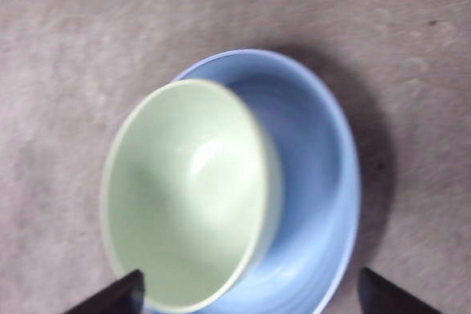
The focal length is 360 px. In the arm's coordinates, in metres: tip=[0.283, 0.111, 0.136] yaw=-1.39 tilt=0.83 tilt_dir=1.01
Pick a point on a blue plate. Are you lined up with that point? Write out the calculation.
Blue plate: pixel (282, 295)
Spot straight below the gripper: (352, 271)
Error right in the picture ≈ -0.057 m
Error up in the picture ≈ -0.019 m
Picture right, in the arm's axes = (cos(yaw), sin(yaw)) = (cos(-1.39), sin(-1.39)) = (0.180, -0.984)
Picture up, in the arm's axes = (-sin(yaw), cos(yaw)) = (0.984, 0.180)
Move = error right · picture right + error up · picture up = -0.057 · (0.180, -0.984) + (-0.019) · (0.984, 0.180) = (-0.029, 0.053) m
Goal = tip + move = (0.283, 0.111) + (-0.029, 0.053) = (0.254, 0.164) m
Length of the move = √((-0.029)² + 0.053²) = 0.060 m
Lined up (within 0.02 m)? 0.060 ≥ 0.02, so no
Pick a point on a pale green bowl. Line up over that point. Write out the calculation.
Pale green bowl: pixel (192, 188)
Spot straight below the gripper: (352, 271)
Error right in the picture ≈ -0.129 m
Error up in the picture ≈ 0.056 m
Picture right, in the arm's axes = (cos(yaw), sin(yaw)) = (cos(-1.39), sin(-1.39)) = (0.180, -0.984)
Picture up, in the arm's axes = (-sin(yaw), cos(yaw)) = (0.984, 0.180)
Move = error right · picture right + error up · picture up = -0.129 · (0.180, -0.984) + 0.056 · (0.984, 0.180) = (0.032, 0.137) m
Goal = tip + move = (0.283, 0.111) + (0.032, 0.137) = (0.315, 0.248) m
Length of the move = √(0.032² + 0.137²) = 0.141 m
Lined up before the move (within 0.02 m)? 0.141 ≥ 0.02, so no
